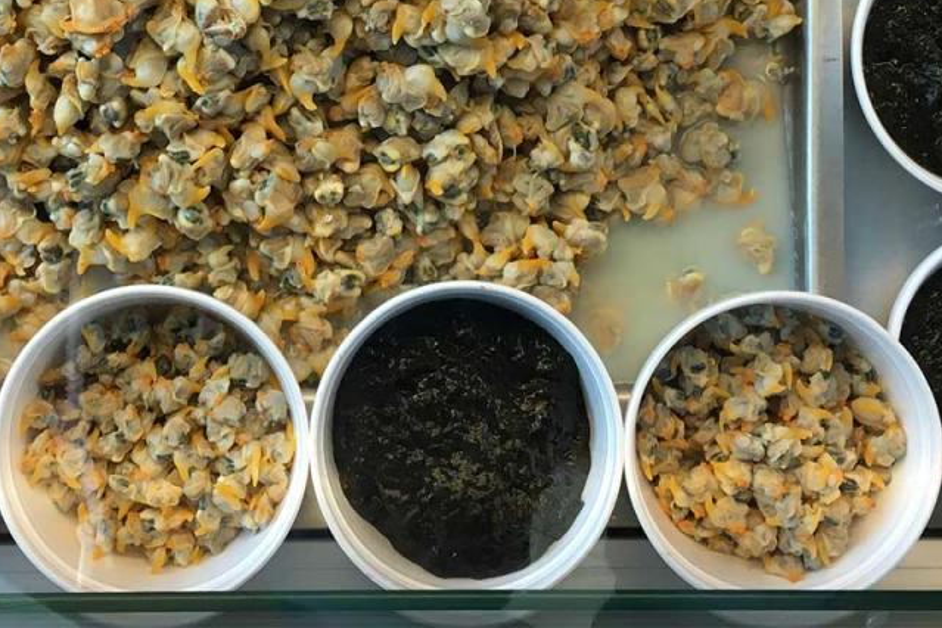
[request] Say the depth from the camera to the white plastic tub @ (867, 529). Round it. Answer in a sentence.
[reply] The scene depth at the white plastic tub @ (867, 529) is 66 centimetres.
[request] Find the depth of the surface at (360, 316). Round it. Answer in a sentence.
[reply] The camera's distance to the surface at (360, 316) comes out to 67 centimetres.
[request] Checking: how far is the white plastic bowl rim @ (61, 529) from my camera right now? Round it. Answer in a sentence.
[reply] The distance between the lens and the white plastic bowl rim @ (61, 529) is 64 centimetres.
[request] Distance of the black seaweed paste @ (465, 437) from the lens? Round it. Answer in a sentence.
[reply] The scene depth at the black seaweed paste @ (465, 437) is 64 centimetres.
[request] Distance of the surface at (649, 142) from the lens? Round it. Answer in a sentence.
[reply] The surface at (649, 142) has a depth from the camera of 68 centimetres.
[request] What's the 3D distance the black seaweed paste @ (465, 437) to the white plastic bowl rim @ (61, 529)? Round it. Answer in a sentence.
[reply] The actual distance between the black seaweed paste @ (465, 437) and the white plastic bowl rim @ (61, 529) is close to 15 centimetres.
